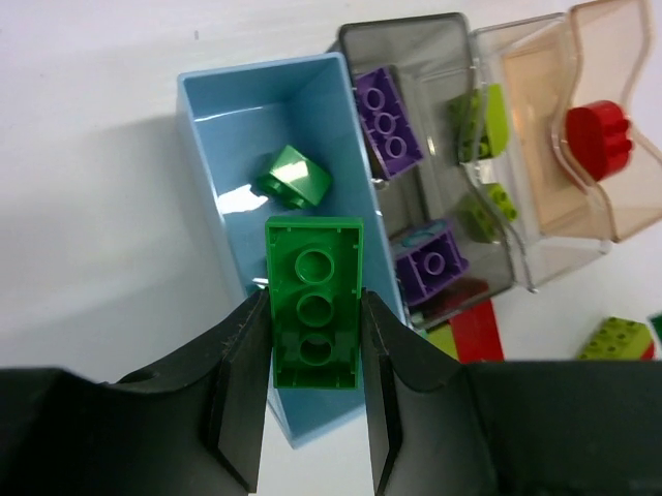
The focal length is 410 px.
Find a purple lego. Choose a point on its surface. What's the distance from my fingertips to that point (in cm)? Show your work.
Where the fingertips would meet: at (316, 299), depth ≈ 14.9 cm
Purple lego: at (385, 123), depth ≈ 25.2 cm
Forward = object depth − fingertip depth = 25.2 − 14.9 = 10.3 cm
Right of the fingertips ≈ 3.8 cm
Down from the fingertips ≈ -9.6 cm
Straight-line distance = √(forward² + right² + down²) = √(10.3² + 3.8² + (-9.6)²) = 14.6 cm
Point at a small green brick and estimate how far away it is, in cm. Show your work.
Position in the image: (295, 180)
Opposite edges: (271, 164), (320, 200)
Span in pixels = √((320 − 271)² + (200 − 164)²) = 61 px
Physical span ≈ 3.2 cm
Depth = focal length × physical span / span in pixels = 410 × 3.2 / 61 = 21.5 cm
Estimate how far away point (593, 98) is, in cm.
33.1
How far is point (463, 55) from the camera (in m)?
0.228
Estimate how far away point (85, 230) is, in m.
0.208
